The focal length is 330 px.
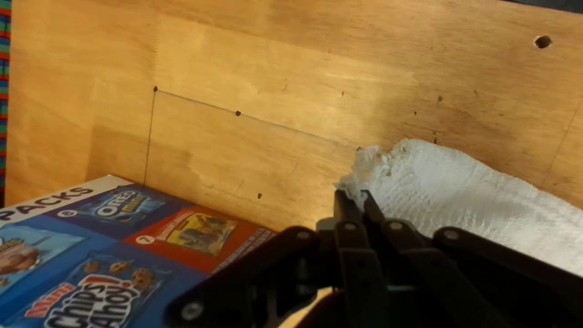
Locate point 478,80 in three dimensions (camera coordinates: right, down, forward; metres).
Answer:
(0.152, -0.071, 0.274)

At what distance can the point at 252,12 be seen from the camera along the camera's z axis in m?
0.323

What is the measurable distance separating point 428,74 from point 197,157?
24.6 cm

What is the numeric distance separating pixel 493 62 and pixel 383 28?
9.2cm

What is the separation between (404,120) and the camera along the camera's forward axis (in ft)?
0.975

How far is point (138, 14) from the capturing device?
1.181 ft

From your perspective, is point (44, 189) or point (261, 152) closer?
point (261, 152)

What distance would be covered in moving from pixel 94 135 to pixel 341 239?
1.270 ft

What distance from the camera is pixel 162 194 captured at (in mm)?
376

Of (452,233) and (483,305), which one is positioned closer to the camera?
(483,305)

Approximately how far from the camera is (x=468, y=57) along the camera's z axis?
27.4 centimetres

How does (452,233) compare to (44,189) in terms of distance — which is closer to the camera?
(452,233)

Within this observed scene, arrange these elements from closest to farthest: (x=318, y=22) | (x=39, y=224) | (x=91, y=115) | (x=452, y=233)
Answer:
(x=452, y=233) < (x=39, y=224) < (x=318, y=22) < (x=91, y=115)

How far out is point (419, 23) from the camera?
0.281 meters

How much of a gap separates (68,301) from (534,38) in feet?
1.206

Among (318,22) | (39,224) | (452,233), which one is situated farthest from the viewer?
(318,22)

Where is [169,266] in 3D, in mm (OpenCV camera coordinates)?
(-91, 74, 246)

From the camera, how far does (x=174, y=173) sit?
38.0 cm

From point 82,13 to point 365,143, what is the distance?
347 mm

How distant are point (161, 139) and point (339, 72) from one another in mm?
211

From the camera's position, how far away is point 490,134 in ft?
0.914

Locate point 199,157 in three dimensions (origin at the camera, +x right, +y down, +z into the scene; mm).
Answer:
(-103, -9, 367)

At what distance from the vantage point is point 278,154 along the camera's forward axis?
339mm
